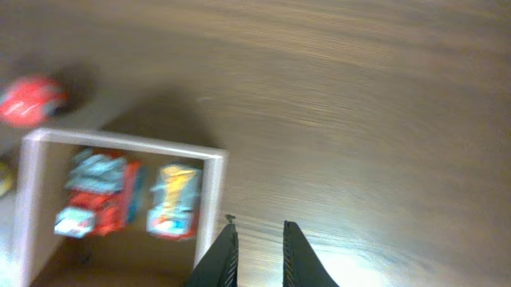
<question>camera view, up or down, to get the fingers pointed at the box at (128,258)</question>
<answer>down</answer>
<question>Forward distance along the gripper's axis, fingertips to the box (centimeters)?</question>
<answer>roughly 18.9 centimetres</answer>
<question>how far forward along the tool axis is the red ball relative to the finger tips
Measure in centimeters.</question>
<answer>roughly 23.2 centimetres</answer>
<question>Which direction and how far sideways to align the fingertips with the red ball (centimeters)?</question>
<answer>26.6 centimetres left</answer>
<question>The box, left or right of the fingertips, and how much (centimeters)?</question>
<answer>17.6 centimetres left</answer>
